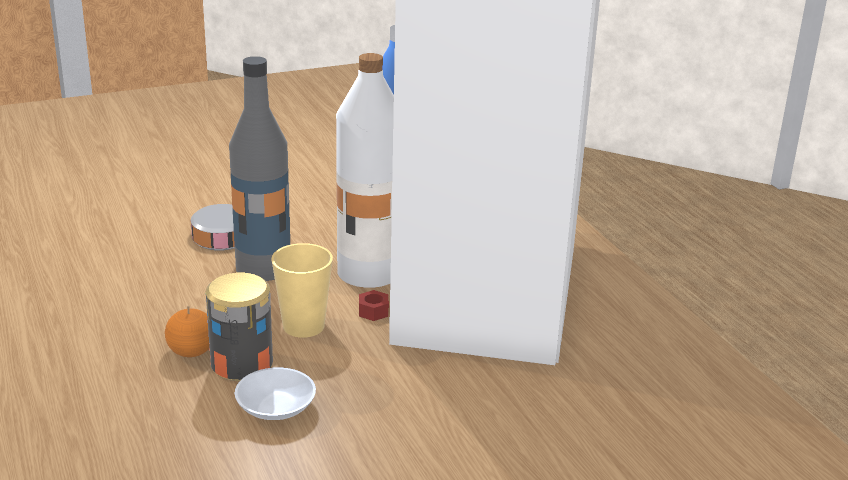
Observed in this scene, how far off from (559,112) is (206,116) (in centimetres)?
96.9

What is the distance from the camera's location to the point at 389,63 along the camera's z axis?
61.23 inches

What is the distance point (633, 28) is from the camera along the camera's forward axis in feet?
12.196

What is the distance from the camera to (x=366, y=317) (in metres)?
1.489

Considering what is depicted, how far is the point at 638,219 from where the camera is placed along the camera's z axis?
350.6cm

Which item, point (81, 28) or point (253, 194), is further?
point (81, 28)

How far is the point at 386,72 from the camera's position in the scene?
5.107 ft

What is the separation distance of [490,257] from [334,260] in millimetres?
334

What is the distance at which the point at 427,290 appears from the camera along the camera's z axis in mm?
1393

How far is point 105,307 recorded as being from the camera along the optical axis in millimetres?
1496

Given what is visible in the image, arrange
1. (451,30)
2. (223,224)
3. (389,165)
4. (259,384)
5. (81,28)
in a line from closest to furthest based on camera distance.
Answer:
(451,30) < (259,384) < (389,165) < (223,224) < (81,28)

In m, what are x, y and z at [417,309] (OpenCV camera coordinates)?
(-0.008, 0.085, 1.409)

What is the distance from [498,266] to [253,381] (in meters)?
0.315

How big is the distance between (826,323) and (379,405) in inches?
79.43

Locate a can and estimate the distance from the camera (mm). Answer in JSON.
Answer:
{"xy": [213, 227], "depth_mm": 1622}

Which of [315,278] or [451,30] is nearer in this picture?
[451,30]

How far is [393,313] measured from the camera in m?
1.417

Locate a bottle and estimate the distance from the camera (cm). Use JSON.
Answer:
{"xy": [365, 177], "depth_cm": 148.0}

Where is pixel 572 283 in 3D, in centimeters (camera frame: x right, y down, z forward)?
(20.4, 6.0, 158.5)
